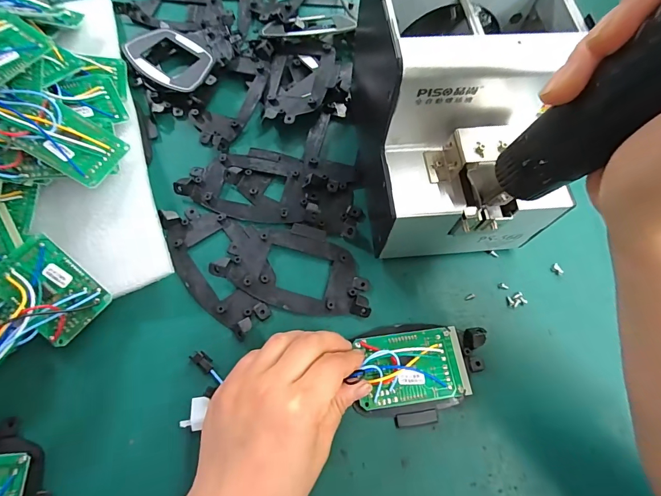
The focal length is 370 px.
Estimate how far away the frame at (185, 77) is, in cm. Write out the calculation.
Opposite edges: (128, 41), (201, 84)
Physical size ≈ 8.6 cm
Apparent size = √((201 − 128)² + (84 − 41)²) = 85 px
Depth = focal length × physical size / apparent size = 370 × 8.6 / 85 = 37.4 cm
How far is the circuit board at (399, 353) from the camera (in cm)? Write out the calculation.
Opposite edges: (358, 401), (470, 384)
Physical size ≈ 8.2 cm
Apparent size = √((470 − 358)² + (401 − 384)²) = 113 px
Depth = focal length × physical size / apparent size = 370 × 8.2 / 113 = 26.8 cm
